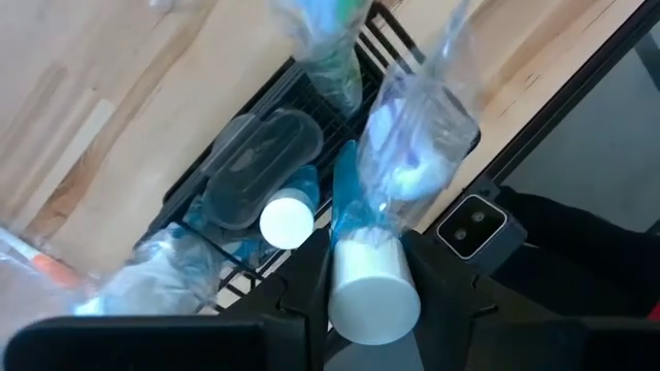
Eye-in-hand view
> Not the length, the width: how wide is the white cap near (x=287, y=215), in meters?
0.021 m
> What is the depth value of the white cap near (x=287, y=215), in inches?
5.3 in
